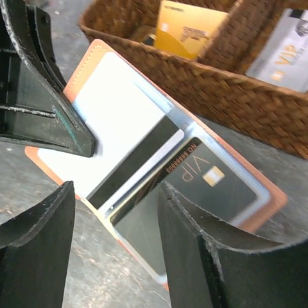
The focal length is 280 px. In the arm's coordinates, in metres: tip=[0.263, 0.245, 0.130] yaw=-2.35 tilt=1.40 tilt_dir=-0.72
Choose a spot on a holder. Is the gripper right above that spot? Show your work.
Holder: pixel (273, 204)
Going straight down, the gripper lands at: (140, 211)
Offset right in the picture ≈ 0.080 m
Offset up in the picture ≈ -0.005 m (as if seen from straight overhead; perspective puts the point's pixel above the landing spot)
Picture right, in the arm's axes = (cos(yaw), sin(yaw)) = (cos(-2.35), sin(-2.35)) = (-0.703, -0.711)
Picture up, in the arm's axes = (-sin(yaw), cos(yaw)) = (0.711, -0.703)
Move = offset right × picture right + offset up × picture up = 0.080 × (-0.703, -0.711) + (-0.005) × (0.711, -0.703) = (-0.060, -0.053) m
Goal = tip + move = (0.263, 0.245) + (-0.060, -0.053) = (0.203, 0.192) m
Distance to move = √((-0.060)² + (-0.053)²) = 0.080 m
Lined up (within 0.02 m)? 0.080 ≥ 0.02, so no
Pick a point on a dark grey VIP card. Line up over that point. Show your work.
Dark grey VIP card: pixel (207, 186)
Going straight down, the gripper lands at: (140, 211)
Offset right in the picture ≈ 0.046 m
Offset up in the picture ≈ 0.007 m
Picture right, in the arm's axes = (cos(yaw), sin(yaw)) = (cos(-2.35), sin(-2.35)) = (-0.703, -0.711)
Picture up, in the arm's axes = (-sin(yaw), cos(yaw)) = (0.711, -0.703)
Move = offset right × picture right + offset up × picture up = 0.046 × (-0.703, -0.711) + 0.007 × (0.711, -0.703) = (-0.027, -0.038) m
Goal = tip + move = (0.263, 0.245) + (-0.027, -0.038) = (0.236, 0.207) m
Distance to move = √((-0.027)² + (-0.038)²) = 0.047 m
Already lined up (within 0.02 m)? 0.047 ≥ 0.02, so no
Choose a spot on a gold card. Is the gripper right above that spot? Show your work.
Gold card: pixel (185, 25)
Going straight down, the gripper lands at: (140, 211)
Offset right in the picture ≈ 0.050 m
Offset up in the picture ≈ 0.214 m
Picture right, in the arm's axes = (cos(yaw), sin(yaw)) = (cos(-2.35), sin(-2.35)) = (-0.703, -0.711)
Picture up, in the arm's axes = (-sin(yaw), cos(yaw)) = (0.711, -0.703)
Move = offset right × picture right + offset up × picture up = 0.050 × (-0.703, -0.711) + 0.214 × (0.711, -0.703) = (0.117, -0.186) m
Goal = tip + move = (0.263, 0.245) + (0.117, -0.186) = (0.380, 0.059) m
Distance to move = √(0.117² + (-0.186)²) = 0.220 m
Lined up (within 0.02 m)? 0.220 ≥ 0.02, so no
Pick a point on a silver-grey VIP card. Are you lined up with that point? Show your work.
Silver-grey VIP card: pixel (307, 45)
Going straight down, the gripper lands at: (140, 211)
Offset right in the picture ≈ 0.159 m
Offset up in the picture ≈ 0.169 m
Picture right, in the arm's axes = (cos(yaw), sin(yaw)) = (cos(-2.35), sin(-2.35)) = (-0.703, -0.711)
Picture up, in the arm's axes = (-sin(yaw), cos(yaw)) = (0.711, -0.703)
Move = offset right × picture right + offset up × picture up = 0.159 × (-0.703, -0.711) + 0.169 × (0.711, -0.703) = (0.008, -0.232) m
Goal = tip + move = (0.263, 0.245) + (0.008, -0.232) = (0.271, 0.013) m
Distance to move = √(0.008² + (-0.232)²) = 0.232 m
Lined up (within 0.02 m)? 0.232 ≥ 0.02, so no
